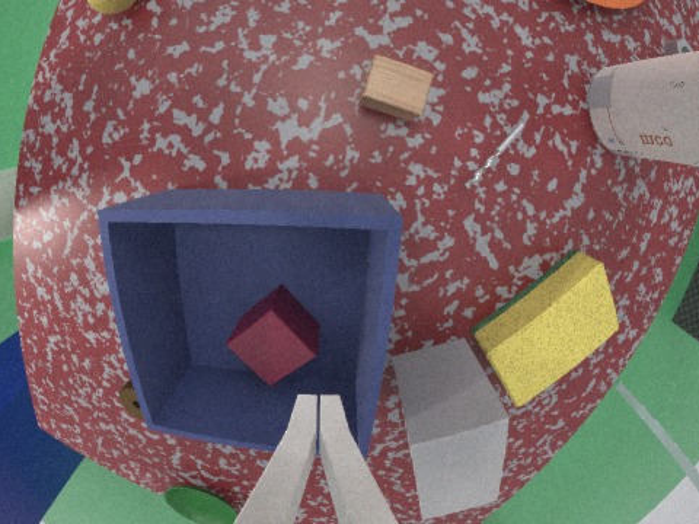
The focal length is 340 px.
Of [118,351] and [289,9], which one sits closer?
[289,9]

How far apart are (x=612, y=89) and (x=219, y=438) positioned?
1.073 feet

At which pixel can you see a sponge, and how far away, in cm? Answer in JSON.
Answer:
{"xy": [549, 326], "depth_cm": 19.6}

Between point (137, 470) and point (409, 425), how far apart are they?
34.7cm

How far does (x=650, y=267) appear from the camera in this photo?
225 millimetres

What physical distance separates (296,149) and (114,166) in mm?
131

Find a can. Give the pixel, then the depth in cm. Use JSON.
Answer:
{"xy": [650, 127], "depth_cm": 13.2}

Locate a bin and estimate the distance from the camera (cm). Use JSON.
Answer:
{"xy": [224, 278], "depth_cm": 21.4}

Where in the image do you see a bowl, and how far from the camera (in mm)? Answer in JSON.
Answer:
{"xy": [200, 505], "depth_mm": 307}

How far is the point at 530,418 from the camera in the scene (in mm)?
271

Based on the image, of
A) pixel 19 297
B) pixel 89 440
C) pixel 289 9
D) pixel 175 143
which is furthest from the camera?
pixel 89 440

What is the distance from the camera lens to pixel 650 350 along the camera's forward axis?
1132mm

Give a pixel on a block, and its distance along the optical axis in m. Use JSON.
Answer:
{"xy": [275, 336], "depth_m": 0.185}

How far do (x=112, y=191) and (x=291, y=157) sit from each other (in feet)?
0.43

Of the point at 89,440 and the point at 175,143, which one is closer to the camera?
the point at 175,143

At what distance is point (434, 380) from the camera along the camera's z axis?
202 mm

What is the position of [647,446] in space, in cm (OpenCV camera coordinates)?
(204.2, 120.3, 141.7)

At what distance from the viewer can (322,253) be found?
0.21 metres

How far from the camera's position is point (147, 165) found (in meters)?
0.19

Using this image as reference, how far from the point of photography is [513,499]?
4.665ft

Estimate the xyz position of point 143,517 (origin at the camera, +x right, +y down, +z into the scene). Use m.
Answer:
(-1.312, 1.724, 1.495)

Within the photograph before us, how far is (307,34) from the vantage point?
17.0 centimetres
